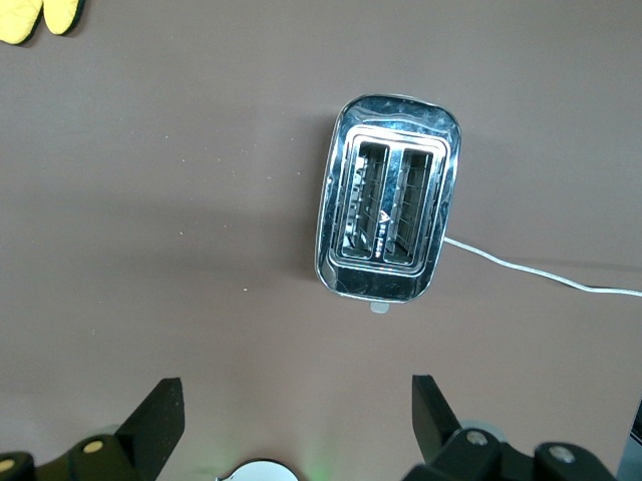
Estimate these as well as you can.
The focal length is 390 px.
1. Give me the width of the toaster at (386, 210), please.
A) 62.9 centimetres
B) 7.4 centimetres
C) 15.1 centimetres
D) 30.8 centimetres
C
